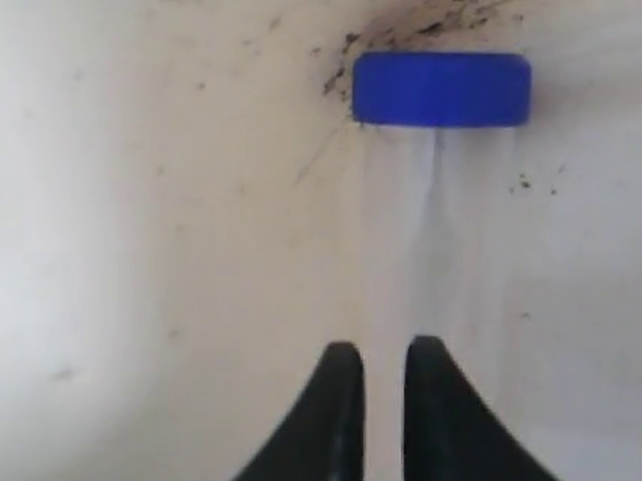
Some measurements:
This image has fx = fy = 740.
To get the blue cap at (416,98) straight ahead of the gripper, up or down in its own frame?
up
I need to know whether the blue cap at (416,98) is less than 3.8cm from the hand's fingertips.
no
